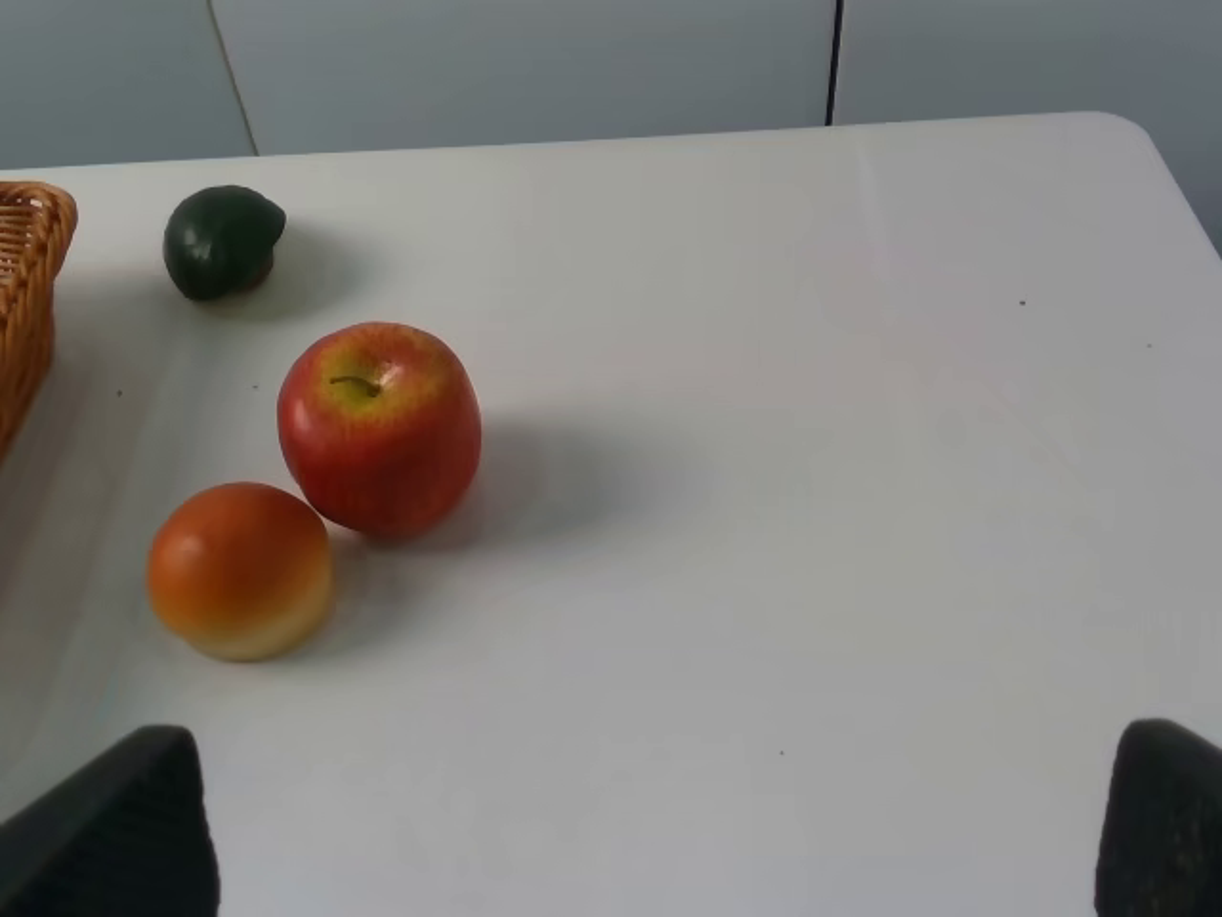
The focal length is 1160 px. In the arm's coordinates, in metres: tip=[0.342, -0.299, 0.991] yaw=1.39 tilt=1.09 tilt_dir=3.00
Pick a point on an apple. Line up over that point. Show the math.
Apple: at (379, 425)
Where the gripper would land: below the image
Error right in the image ≈ -0.096 m
Error up in the image ≈ 0.238 m
Image right, in the arm's axes = (cos(yaw), sin(yaw)) = (cos(1.39), sin(1.39)) = (0.180, 0.984)
Image up, in the arm's axes = (-sin(yaw), cos(yaw)) = (-0.984, 0.180)
Move = error right × image right + error up × image up = -0.096 × (0.180, 0.984) + 0.238 × (-0.984, 0.180) = (-0.251, -0.052) m
New position = tip + move = (0.342, -0.299) + (-0.251, -0.052) = (0.091, -0.351) m
Distance to move = √((-0.251)² + (-0.052)²) = 0.256 m
Lined up before moving (within 0.02 m)? 0.256 ≥ 0.02, so no
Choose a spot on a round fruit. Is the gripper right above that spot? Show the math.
Round fruit: at (241, 570)
Where the gripper would land: below the image
Error right in the image ≈ -0.143 m
Error up in the image ≈ 0.185 m
Image right, in the arm's axes = (cos(yaw), sin(yaw)) = (cos(1.39), sin(1.39)) = (0.180, 0.984)
Image up, in the arm's axes = (-sin(yaw), cos(yaw)) = (-0.984, 0.180)
Move = error right × image right + error up × image up = -0.143 × (0.180, 0.984) + 0.185 × (-0.984, 0.180) = (-0.208, -0.107) m
New position = tip + move = (0.342, -0.299) + (-0.208, -0.107) = (0.134, -0.406) m
Distance to move = √((-0.208)² + (-0.107)²) = 0.234 m
Lined up (within 0.02 m)? 0.234 ≥ 0.02, so no
